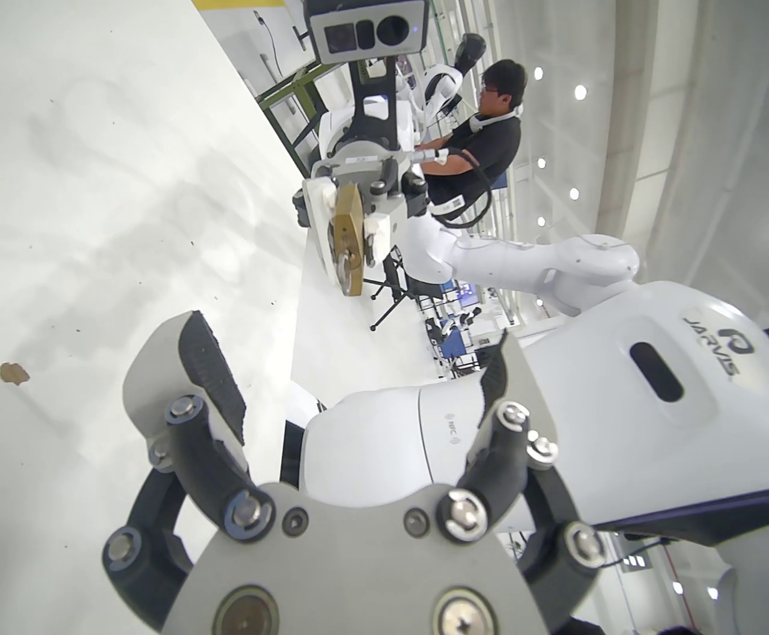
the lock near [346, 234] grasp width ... 0.014 m
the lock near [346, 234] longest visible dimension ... 0.054 m
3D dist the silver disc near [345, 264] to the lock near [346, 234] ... 0.015 m
